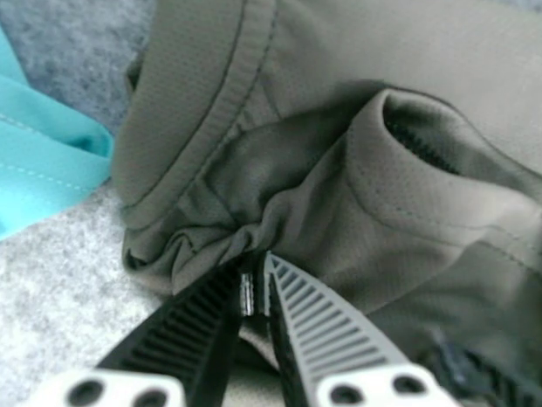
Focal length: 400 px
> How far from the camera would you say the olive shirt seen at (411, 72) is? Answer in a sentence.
The olive shirt seen at (411, 72) lies at roughly 4.5 in from the camera.
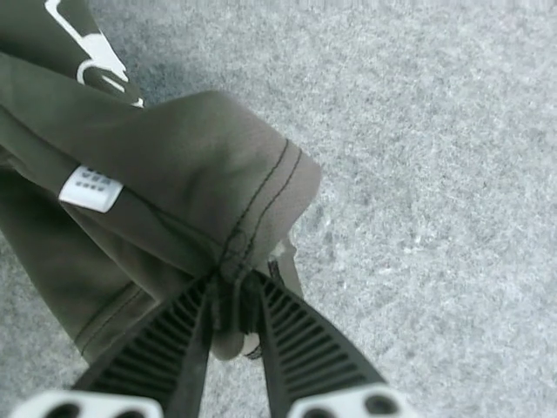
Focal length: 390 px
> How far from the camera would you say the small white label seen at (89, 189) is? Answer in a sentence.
The small white label seen at (89, 189) lies at roughly 5.4 in from the camera.
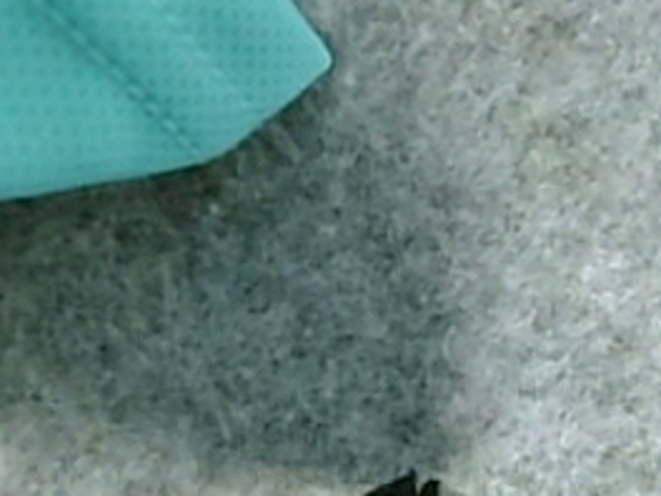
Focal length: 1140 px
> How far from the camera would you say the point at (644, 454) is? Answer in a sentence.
The point at (644, 454) lies at roughly 5.0 in from the camera.
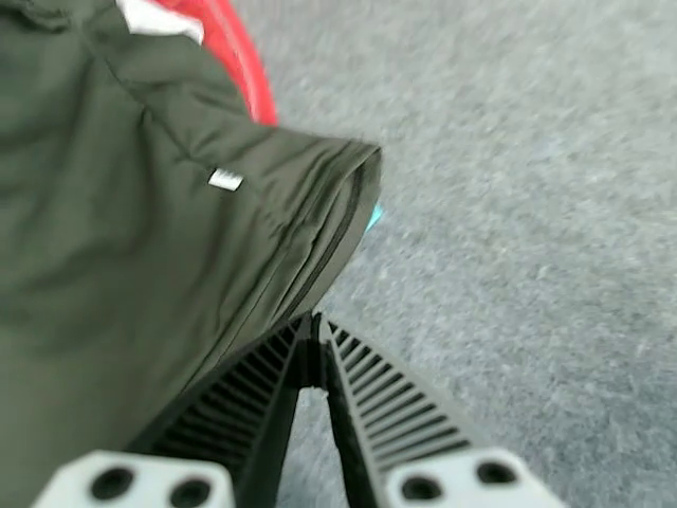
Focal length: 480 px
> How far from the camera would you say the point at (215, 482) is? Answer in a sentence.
The point at (215, 482) lies at roughly 2.8 in from the camera.
